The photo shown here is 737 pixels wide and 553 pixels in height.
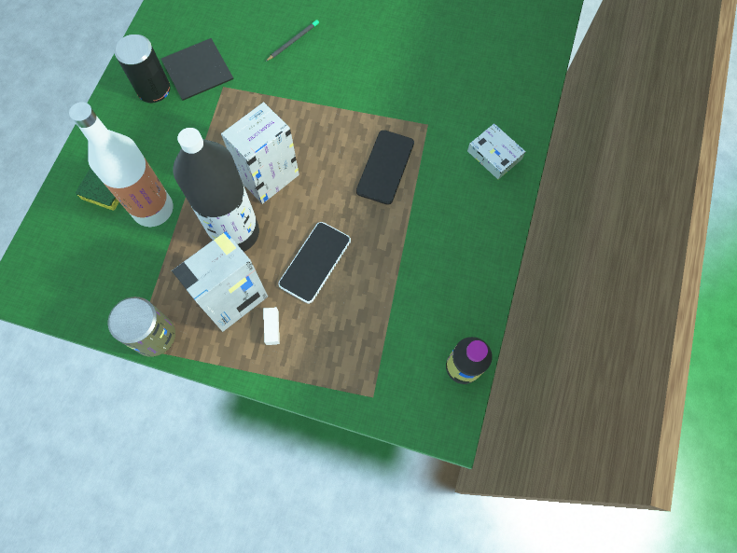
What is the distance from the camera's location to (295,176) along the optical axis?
1122mm

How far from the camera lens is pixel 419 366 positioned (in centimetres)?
101.3

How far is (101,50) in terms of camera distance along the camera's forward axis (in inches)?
92.78

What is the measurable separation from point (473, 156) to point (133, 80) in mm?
650

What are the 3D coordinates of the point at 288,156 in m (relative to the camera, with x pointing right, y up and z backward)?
(-0.139, 0.210, -1.046)

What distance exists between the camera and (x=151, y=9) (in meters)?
1.253

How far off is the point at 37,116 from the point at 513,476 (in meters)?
2.118

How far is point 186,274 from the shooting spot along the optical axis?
2.852ft

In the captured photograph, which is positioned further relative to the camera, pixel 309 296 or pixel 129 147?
pixel 309 296

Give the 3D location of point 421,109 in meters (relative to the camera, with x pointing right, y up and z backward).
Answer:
(0.104, 0.329, -1.182)

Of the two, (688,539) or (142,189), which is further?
(688,539)

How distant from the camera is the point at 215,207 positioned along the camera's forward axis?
898 mm

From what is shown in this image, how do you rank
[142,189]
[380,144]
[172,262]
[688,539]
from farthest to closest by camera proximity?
1. [688,539]
2. [380,144]
3. [172,262]
4. [142,189]

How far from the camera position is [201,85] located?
1.188 m

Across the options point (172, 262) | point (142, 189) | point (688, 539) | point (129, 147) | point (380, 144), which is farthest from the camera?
point (688, 539)

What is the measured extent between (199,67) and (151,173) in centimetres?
32.7

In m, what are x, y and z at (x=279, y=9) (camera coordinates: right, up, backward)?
(-0.187, 0.559, -1.258)

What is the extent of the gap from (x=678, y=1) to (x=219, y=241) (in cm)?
86.2

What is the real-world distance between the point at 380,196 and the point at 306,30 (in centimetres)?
40.7

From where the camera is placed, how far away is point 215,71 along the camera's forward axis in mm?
1199

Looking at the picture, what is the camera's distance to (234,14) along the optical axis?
4.108 feet

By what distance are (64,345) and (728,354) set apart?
2.193m
